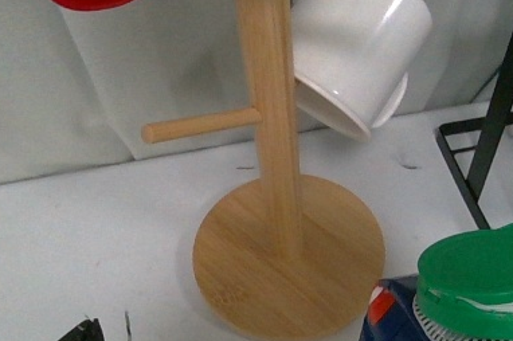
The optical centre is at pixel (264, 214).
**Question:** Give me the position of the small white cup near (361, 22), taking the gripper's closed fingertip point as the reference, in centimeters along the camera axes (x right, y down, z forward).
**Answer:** (3.5, -11.0, 14.4)

